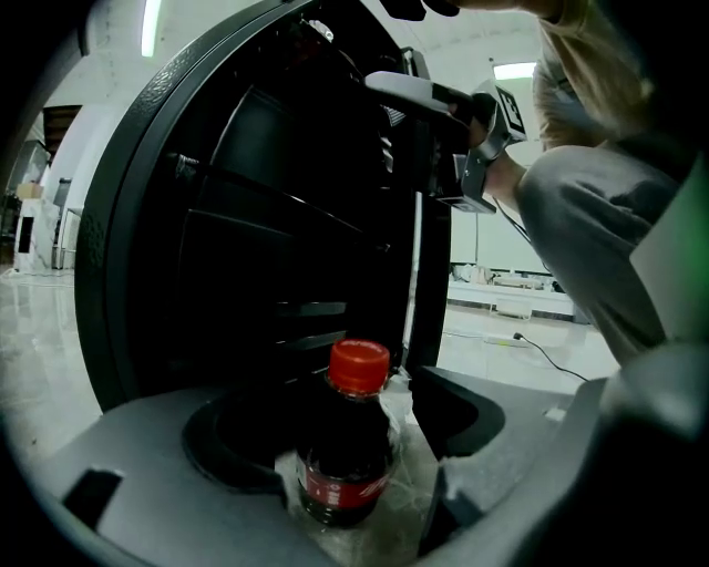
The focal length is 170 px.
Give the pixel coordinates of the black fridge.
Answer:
(278, 222)

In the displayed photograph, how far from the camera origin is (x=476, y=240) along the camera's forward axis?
8.691ft

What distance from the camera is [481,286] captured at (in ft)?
7.832

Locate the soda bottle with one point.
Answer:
[345, 447]

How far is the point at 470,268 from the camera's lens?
255.8cm
